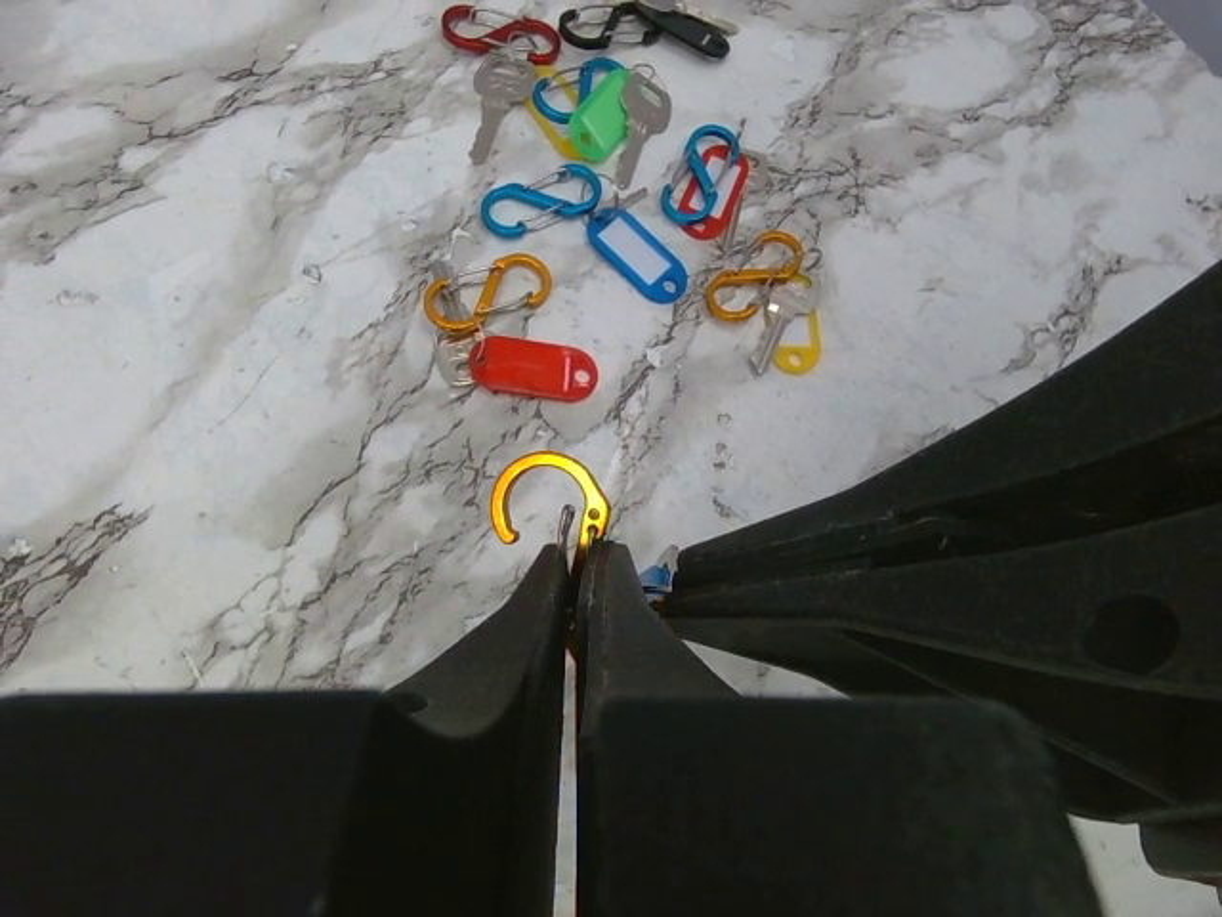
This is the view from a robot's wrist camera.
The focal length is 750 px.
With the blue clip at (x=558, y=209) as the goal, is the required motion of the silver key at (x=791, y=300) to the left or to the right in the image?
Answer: left
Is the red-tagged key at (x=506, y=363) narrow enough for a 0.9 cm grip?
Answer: No
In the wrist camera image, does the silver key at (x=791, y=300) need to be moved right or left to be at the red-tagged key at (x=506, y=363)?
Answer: left
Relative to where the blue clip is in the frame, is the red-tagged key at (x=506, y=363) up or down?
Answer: down
